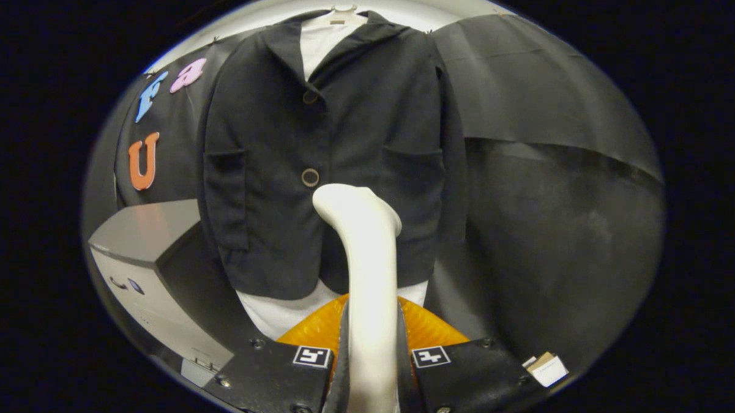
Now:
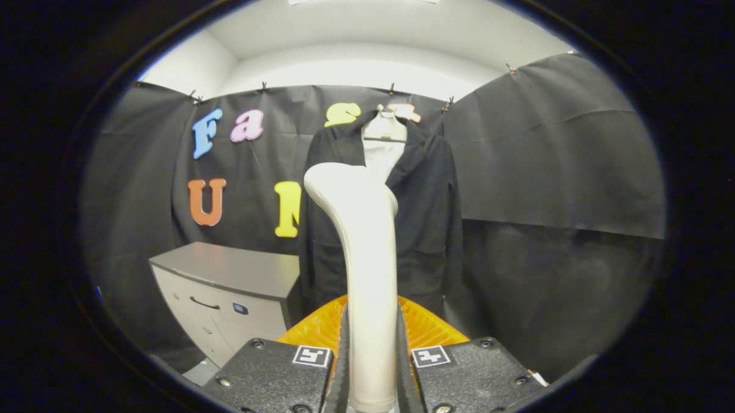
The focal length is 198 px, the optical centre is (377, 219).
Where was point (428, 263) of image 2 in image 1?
[413, 177]
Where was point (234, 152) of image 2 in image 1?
[170, 102]
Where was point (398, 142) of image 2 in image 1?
[355, 24]
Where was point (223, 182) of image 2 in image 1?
[157, 135]
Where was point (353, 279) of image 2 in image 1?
moved
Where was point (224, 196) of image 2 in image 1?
[157, 150]
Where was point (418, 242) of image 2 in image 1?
[392, 136]
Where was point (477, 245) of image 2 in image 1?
[472, 176]
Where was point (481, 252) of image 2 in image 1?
[479, 185]
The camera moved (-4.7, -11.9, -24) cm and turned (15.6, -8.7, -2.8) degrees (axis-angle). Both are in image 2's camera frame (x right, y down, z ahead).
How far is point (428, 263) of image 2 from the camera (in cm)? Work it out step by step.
Same point in image 1: (413, 177)
Lens distortion: too large to triangulate
Depth by eye ≈ 49.8 cm
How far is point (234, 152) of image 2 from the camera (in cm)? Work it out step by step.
Same point in image 1: (170, 102)
Lens distortion: too large to triangulate
Depth by eye ≈ 77.7 cm
